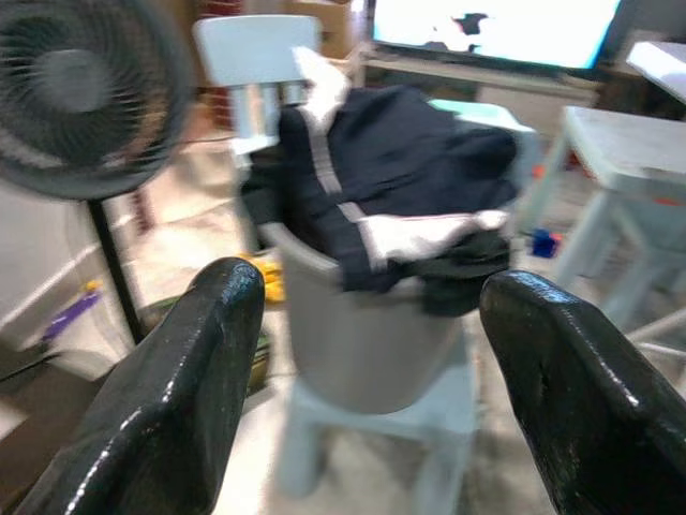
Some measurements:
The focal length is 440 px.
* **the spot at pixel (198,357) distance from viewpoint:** 6.3 centimeters
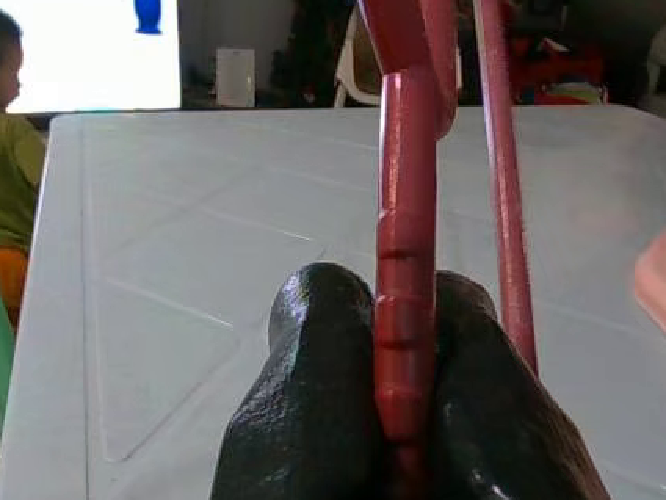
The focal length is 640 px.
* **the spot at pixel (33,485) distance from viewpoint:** 20.0 centimeters
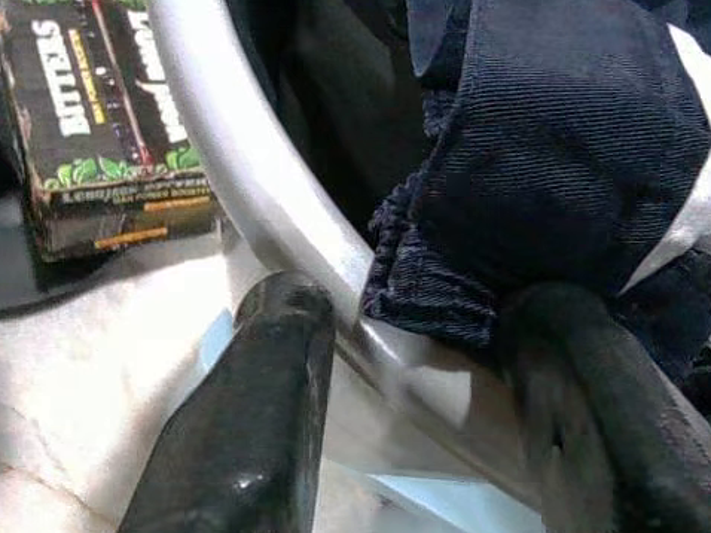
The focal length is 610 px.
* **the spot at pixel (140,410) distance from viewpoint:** 64.5 centimeters
